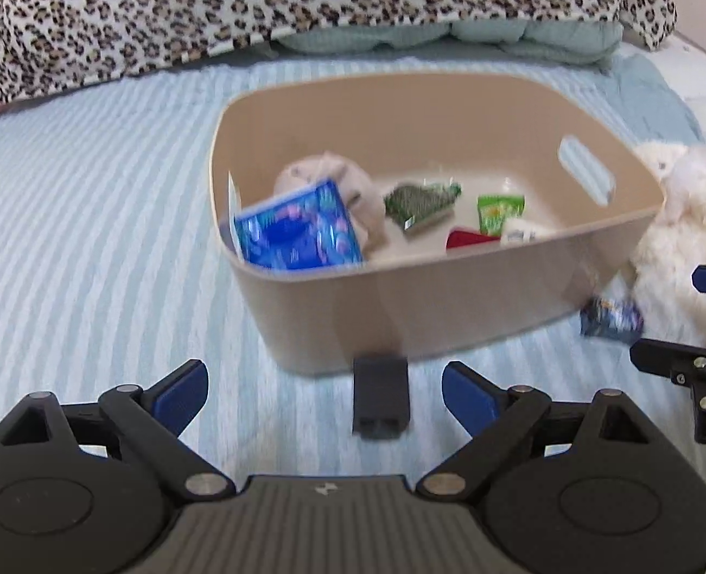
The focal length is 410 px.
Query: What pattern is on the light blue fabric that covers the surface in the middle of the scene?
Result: The light blue fabric has a striped pattern.
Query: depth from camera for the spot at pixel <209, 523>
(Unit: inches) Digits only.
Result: 2.0
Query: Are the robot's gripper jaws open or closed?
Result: The gripper jaws are open.
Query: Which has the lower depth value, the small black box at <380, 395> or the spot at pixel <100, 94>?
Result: small black box at <380, 395>
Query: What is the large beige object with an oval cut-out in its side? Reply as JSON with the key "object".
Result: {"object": "storage bin"}
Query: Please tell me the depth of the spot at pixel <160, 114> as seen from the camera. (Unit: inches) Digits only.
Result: 18.0
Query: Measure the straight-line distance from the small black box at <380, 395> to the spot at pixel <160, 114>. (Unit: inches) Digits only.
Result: 18.0
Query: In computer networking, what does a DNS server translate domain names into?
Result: A DNS server translates domain names into IP addresses.
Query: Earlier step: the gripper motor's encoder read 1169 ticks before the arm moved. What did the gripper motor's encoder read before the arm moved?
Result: The encoder read 1169 ticks.
